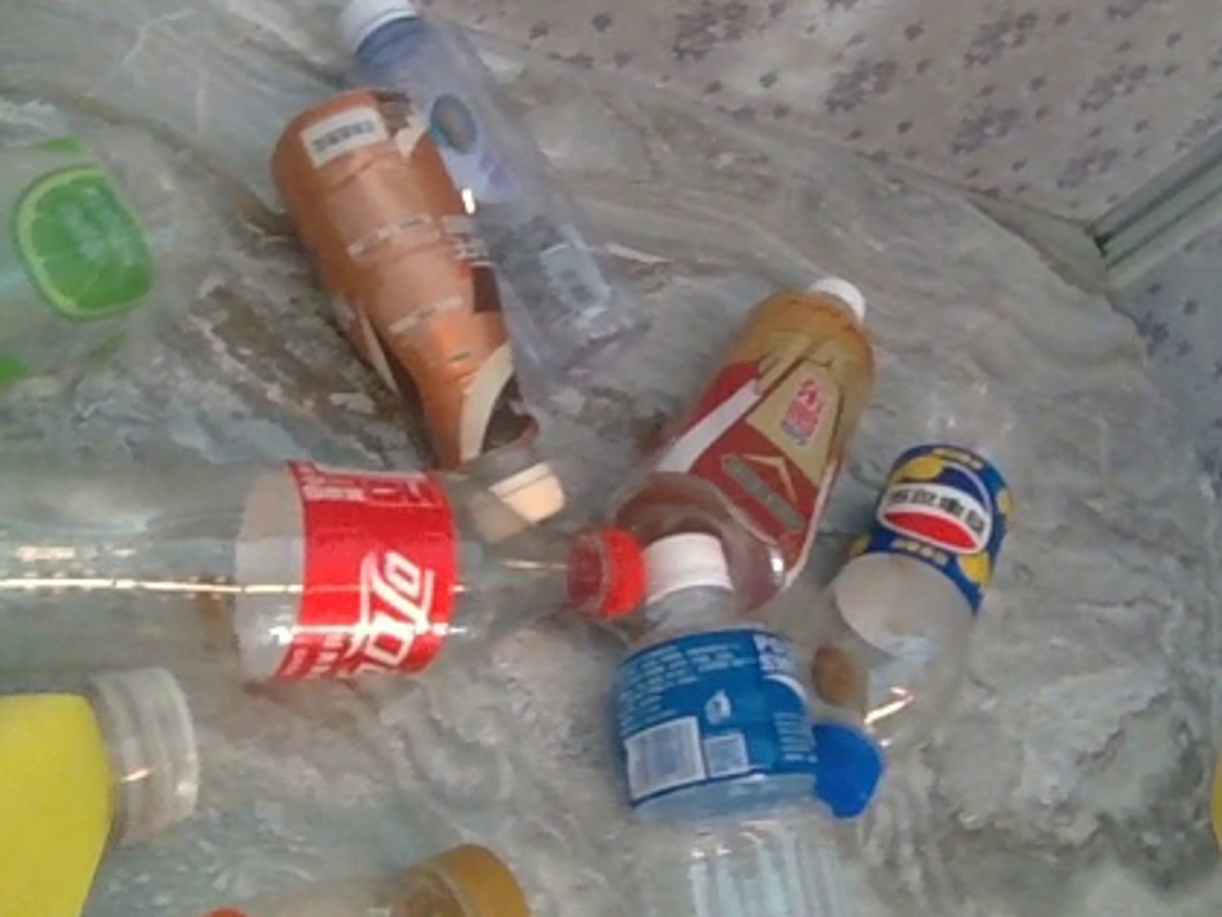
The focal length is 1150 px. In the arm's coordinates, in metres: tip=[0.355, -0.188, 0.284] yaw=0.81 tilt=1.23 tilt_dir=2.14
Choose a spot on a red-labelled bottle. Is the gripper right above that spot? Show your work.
Red-labelled bottle: at (324, 572)
Spot straight below the gripper: below the image
Gap right in the image ≈ 0.025 m
Gap up in the image ≈ 0.118 m
Image right, in the arm's axes = (cos(yaw), sin(yaw)) = (cos(0.81), sin(0.81)) = (0.689, 0.724)
Image up, in the arm's axes = (-sin(yaw), cos(yaw)) = (-0.724, 0.689)
Move = gap right × image right + gap up × image up = 0.025 × (0.689, 0.724) + 0.118 × (-0.724, 0.689) = (-0.068, 0.099) m
New position = tip + move = (0.355, -0.188) + (-0.068, 0.099) = (0.287, -0.089) m
Distance to move = √((-0.068)² + 0.099²) = 0.120 m
Lined up (within 0.02 m)? 0.120 ≥ 0.02, so no
